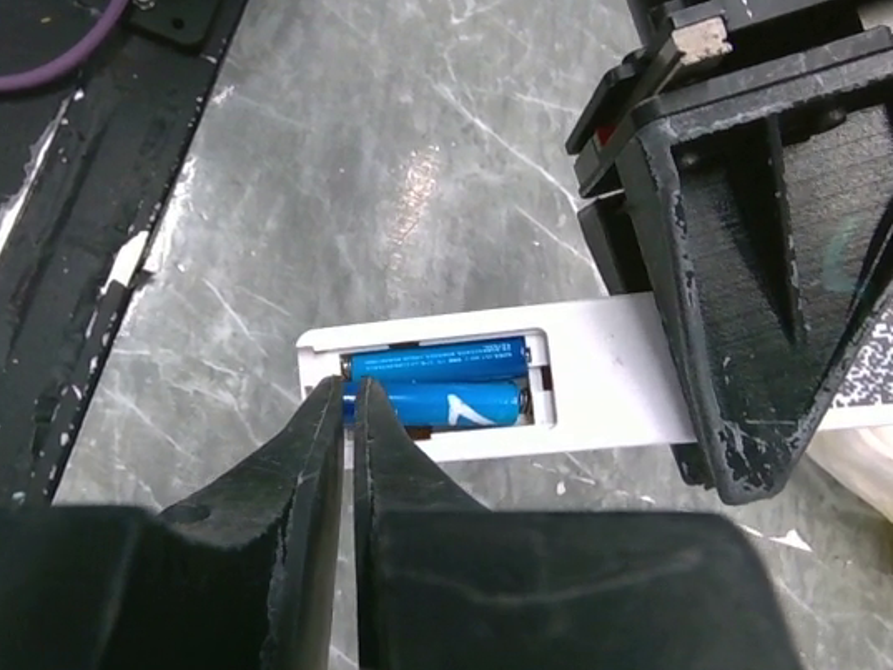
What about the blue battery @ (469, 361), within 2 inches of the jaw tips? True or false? true
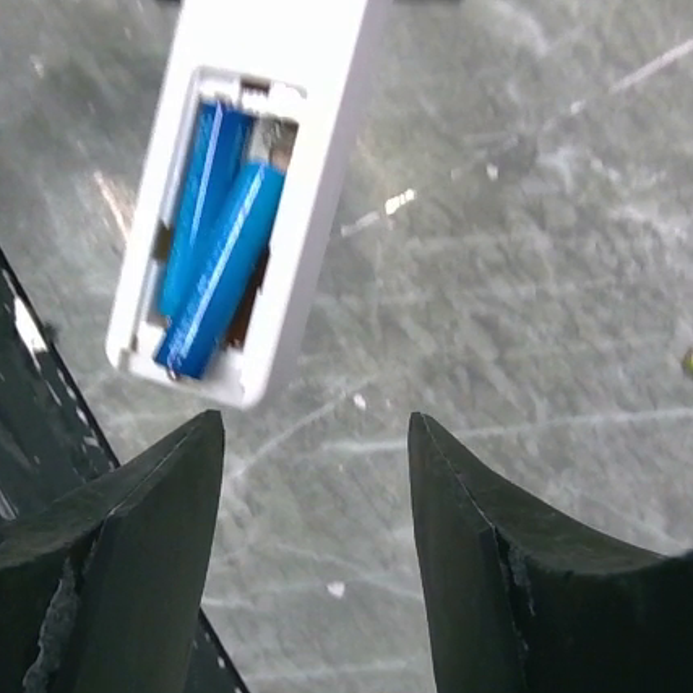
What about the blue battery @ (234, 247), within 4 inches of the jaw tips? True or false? true
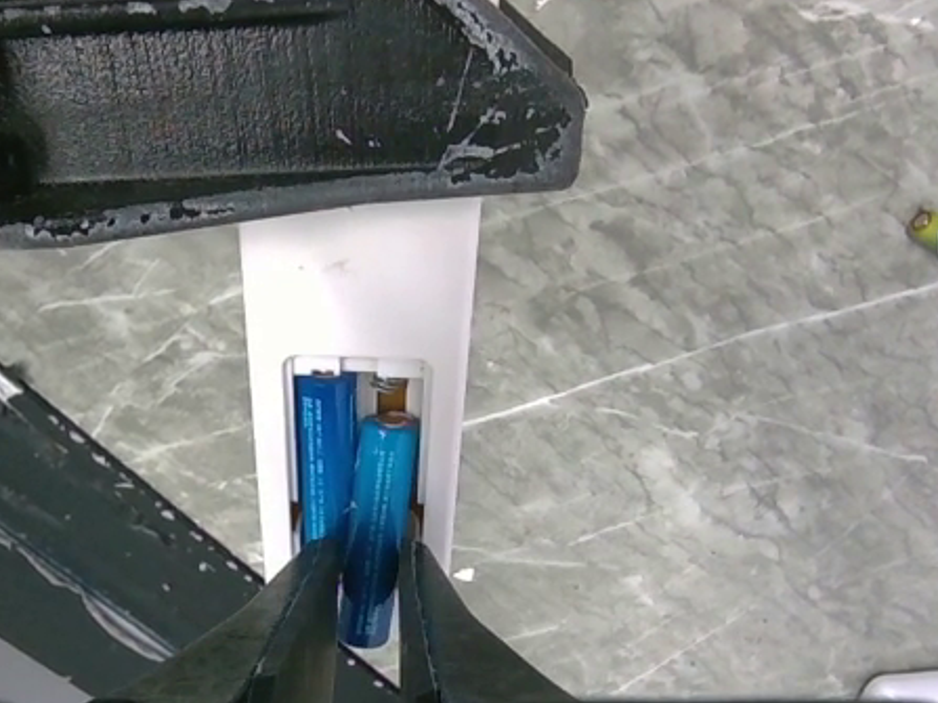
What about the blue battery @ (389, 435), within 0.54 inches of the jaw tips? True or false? false
